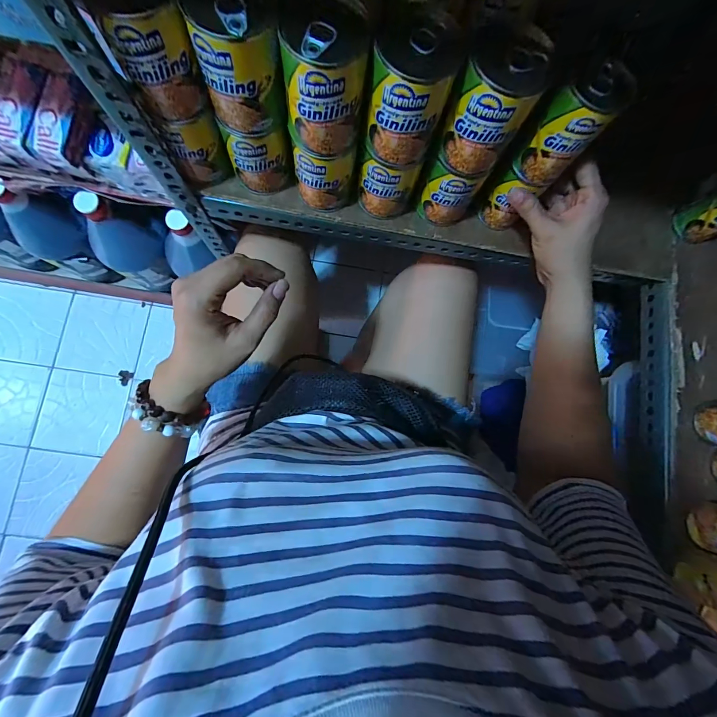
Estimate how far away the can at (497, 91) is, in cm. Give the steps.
Edges: (524, 22), (472, 177)
Physical size ≈ 13.8 cm
Size in pixels = √((524 − 472)² + (177 − 22)²) = 163 px
Focal length ≈ 340 px
Distance from the camera = focal length × physical size / size in pixels = 340 × 13.8 / 163 = 28.8 cm
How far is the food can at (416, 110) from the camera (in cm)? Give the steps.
Edges: (435, 10), (376, 158)
Physical size ≈ 13.3 cm
Size in pixels = √((435 − 376)² + (158 − 10)²) = 159 px
Distance from the camera = focal length × physical size / size in pixels = 340 × 13.3 / 159 = 28.4 cm
